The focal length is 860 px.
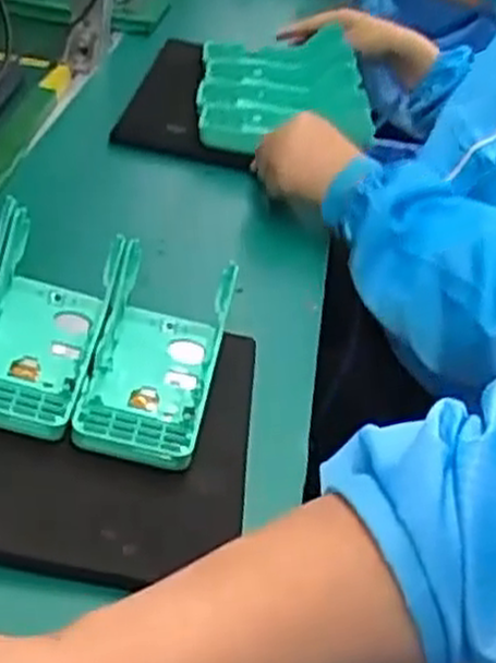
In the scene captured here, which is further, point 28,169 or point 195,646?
point 28,169

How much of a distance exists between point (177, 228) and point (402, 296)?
275mm

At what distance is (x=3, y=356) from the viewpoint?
1.758ft

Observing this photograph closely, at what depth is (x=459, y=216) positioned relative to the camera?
723 mm

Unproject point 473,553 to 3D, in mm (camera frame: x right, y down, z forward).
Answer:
(87, 86, 334)

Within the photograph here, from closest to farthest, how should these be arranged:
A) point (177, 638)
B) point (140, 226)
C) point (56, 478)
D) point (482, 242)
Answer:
1. point (177, 638)
2. point (56, 478)
3. point (482, 242)
4. point (140, 226)

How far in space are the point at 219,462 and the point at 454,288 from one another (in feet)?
0.92

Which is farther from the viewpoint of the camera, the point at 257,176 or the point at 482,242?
the point at 257,176

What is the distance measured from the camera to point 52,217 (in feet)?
2.86

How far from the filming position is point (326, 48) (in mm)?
1097

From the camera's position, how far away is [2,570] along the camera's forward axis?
0.43 metres

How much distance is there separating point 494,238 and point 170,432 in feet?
1.10

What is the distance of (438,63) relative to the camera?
44.22 inches

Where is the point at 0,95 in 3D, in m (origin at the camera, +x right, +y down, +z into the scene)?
(-0.248, -0.233, 0.883)

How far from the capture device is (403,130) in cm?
151.6

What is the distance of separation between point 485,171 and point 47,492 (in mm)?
549

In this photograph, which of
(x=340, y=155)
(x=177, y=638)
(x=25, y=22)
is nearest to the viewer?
(x=177, y=638)

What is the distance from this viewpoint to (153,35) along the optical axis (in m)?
1.23

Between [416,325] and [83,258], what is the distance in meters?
0.36

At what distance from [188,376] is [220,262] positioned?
0.37 metres

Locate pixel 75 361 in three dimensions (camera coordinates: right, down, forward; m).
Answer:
(-0.110, 0.019, 0.545)

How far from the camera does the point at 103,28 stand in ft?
3.49

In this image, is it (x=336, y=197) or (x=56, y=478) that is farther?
(x=336, y=197)
